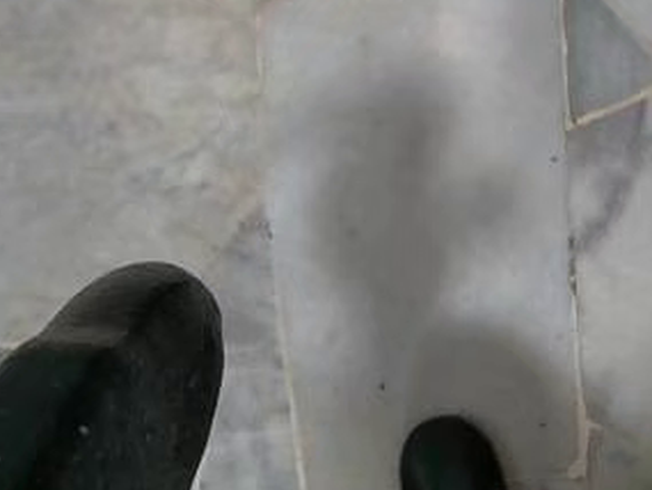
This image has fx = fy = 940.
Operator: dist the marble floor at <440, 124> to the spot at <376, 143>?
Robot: 5 cm
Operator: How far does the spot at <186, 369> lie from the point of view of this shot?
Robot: 9 cm
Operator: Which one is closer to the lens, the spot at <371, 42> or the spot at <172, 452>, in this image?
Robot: the spot at <172, 452>
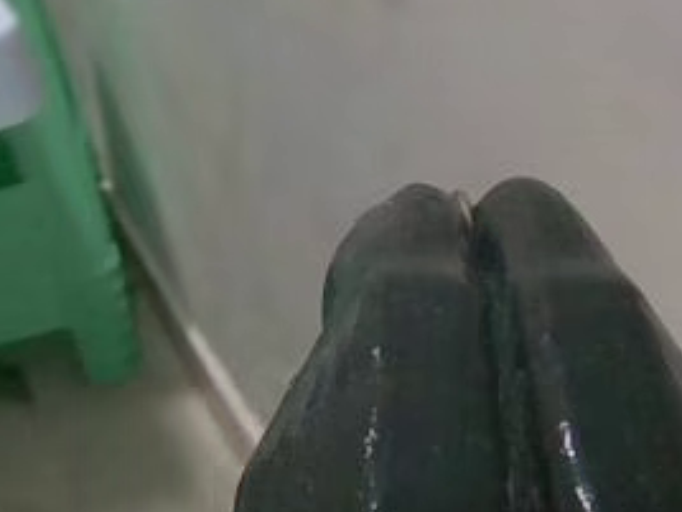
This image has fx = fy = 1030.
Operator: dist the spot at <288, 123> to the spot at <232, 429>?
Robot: 54 cm
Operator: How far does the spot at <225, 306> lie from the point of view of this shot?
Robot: 112 cm
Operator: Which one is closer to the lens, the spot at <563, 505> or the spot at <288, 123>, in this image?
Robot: the spot at <563, 505>
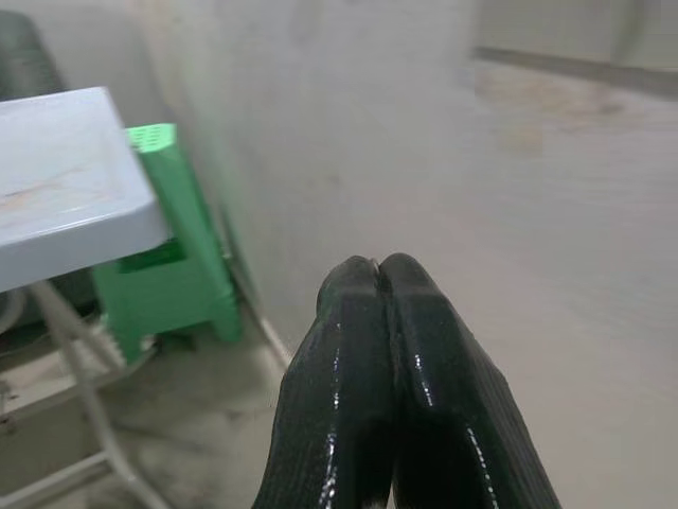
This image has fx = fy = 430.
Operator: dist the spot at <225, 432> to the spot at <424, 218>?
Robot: 88 cm
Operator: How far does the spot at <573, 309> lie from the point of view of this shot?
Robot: 26 cm
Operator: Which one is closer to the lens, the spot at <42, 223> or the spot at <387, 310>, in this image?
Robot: the spot at <387, 310>
